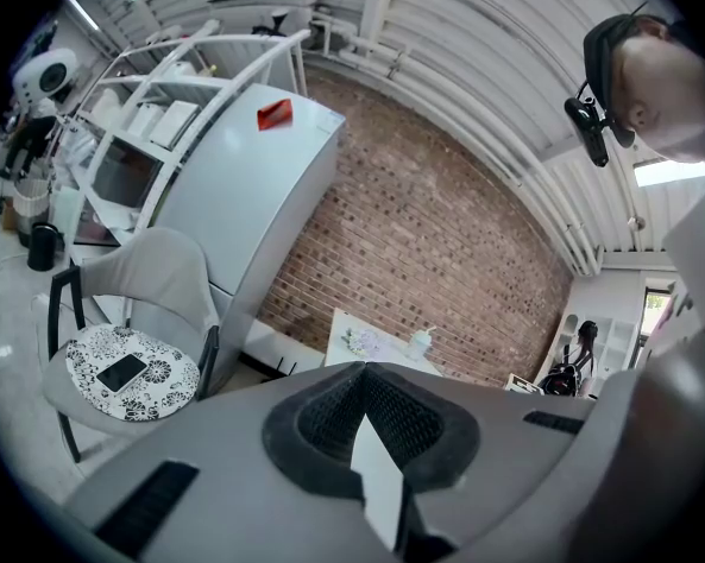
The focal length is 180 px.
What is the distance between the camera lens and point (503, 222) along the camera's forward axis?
141.5cm

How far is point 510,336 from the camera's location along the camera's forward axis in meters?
1.544

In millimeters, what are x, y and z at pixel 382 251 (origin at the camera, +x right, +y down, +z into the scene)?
(222, -228, 1316)

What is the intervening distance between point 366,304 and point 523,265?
1800 millimetres

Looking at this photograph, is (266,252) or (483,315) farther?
(483,315)

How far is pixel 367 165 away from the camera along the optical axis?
1241 mm

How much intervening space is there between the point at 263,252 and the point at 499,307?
2.055 metres

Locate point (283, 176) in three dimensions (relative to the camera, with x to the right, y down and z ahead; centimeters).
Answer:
(-26.8, -40.0, 60.5)

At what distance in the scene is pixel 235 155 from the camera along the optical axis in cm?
56.5

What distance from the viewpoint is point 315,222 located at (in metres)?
1.246

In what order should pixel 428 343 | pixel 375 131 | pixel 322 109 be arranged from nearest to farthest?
pixel 322 109
pixel 428 343
pixel 375 131

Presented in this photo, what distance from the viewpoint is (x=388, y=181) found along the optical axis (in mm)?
1268

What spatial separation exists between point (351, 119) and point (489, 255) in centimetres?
174.5

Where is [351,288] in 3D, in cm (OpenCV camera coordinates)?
(-0.9, 4.8, 131.8)

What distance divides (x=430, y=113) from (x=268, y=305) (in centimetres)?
216.1

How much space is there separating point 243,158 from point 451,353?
1.992 metres

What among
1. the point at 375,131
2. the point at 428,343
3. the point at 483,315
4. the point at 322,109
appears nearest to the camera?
the point at 322,109

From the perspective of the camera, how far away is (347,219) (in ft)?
4.160

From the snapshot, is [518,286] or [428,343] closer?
[428,343]

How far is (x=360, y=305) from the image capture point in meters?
1.338

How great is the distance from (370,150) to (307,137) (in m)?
0.855

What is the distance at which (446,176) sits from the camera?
1.311 m
